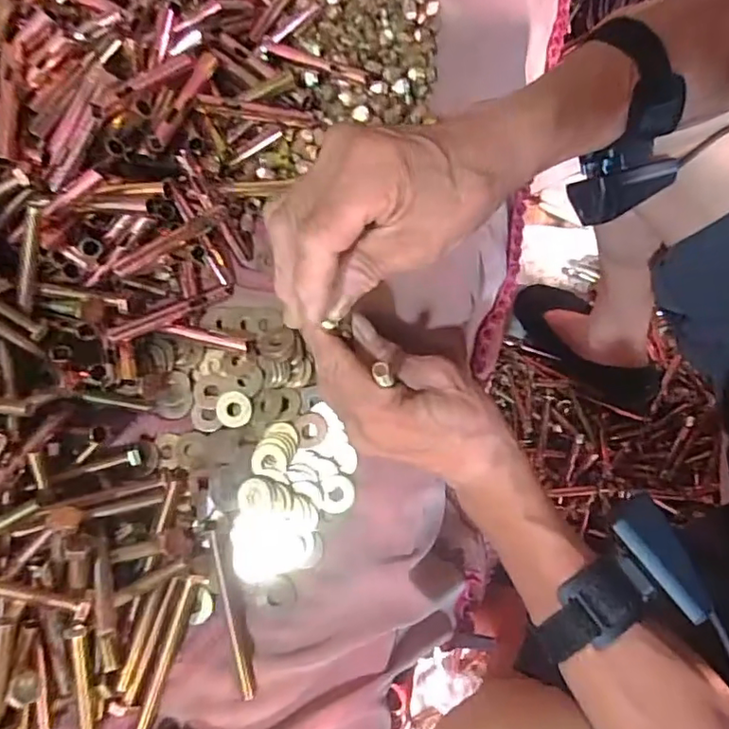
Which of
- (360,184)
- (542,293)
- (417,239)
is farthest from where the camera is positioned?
(542,293)

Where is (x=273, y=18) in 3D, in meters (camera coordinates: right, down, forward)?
(-0.072, -0.279, 0.477)

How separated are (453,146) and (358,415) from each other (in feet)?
0.497

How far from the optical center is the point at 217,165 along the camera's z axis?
409 mm

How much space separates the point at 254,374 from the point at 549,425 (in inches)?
19.22

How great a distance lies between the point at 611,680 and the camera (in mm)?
280

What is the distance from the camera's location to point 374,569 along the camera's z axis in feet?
1.216

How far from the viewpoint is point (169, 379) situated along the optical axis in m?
0.422

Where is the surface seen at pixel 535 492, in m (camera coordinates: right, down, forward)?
(0.099, 0.074, 0.320)

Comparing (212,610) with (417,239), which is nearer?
(417,239)

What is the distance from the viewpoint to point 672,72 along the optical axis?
313 mm

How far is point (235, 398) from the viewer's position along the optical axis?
408 mm

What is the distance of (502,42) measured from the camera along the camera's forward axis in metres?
0.478

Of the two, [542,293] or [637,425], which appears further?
[542,293]

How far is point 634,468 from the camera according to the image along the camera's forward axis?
0.724 m

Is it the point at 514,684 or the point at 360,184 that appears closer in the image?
the point at 360,184

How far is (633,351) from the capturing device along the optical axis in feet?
2.200

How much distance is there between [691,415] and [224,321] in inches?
23.92

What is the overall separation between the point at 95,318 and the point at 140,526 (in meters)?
0.142

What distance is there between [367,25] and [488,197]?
0.849 ft

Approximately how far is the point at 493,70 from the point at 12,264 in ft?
1.321

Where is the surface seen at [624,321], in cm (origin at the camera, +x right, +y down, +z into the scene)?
(30.8, -5.1, 65.2)

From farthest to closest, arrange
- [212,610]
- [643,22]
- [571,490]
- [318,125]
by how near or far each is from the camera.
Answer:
[571,490]
[318,125]
[212,610]
[643,22]
